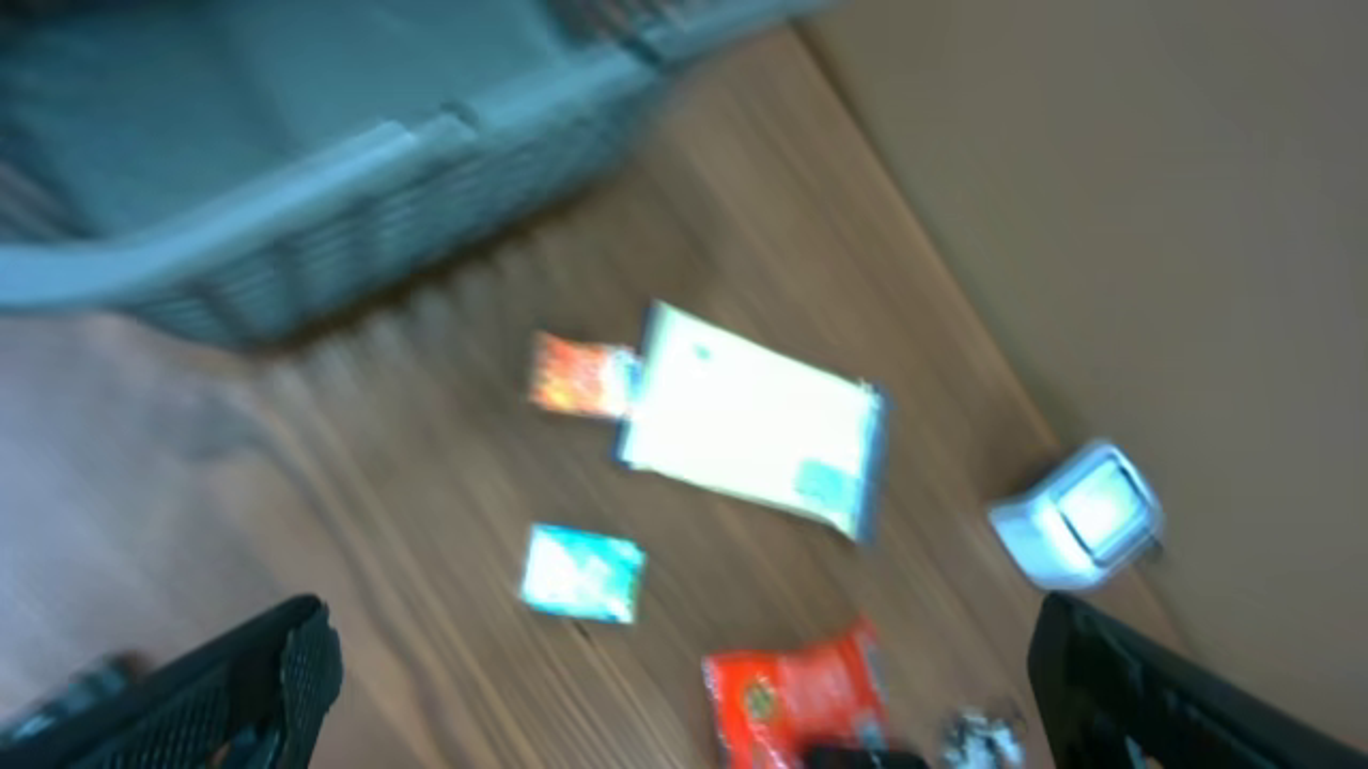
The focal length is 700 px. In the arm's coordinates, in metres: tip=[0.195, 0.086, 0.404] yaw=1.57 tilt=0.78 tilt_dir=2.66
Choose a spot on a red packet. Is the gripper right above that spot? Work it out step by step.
Red packet: at (582, 372)
Where the gripper would land: (424, 553)
Error right in the image ≈ 0.097 m
Error up in the image ≈ 0.131 m
Image right, in the arm's axes = (cos(yaw), sin(yaw)) = (cos(1.57), sin(1.57)) = (0.001, 1.000)
Image up, in the arm's axes = (-sin(yaw), cos(yaw)) = (-1.000, 0.001)
Move = error right × image right + error up × image up = 0.097 × (0.001, 1.000) + 0.131 × (-1.000, 0.001) = (-0.131, 0.097) m
New position = tip + move = (0.195, 0.086) + (-0.131, 0.097) = (0.064, 0.183) m
Distance to move = √((-0.131)² + 0.097²) = 0.163 m
Lined up (within 0.02 m)? 0.163 ≥ 0.02, so no
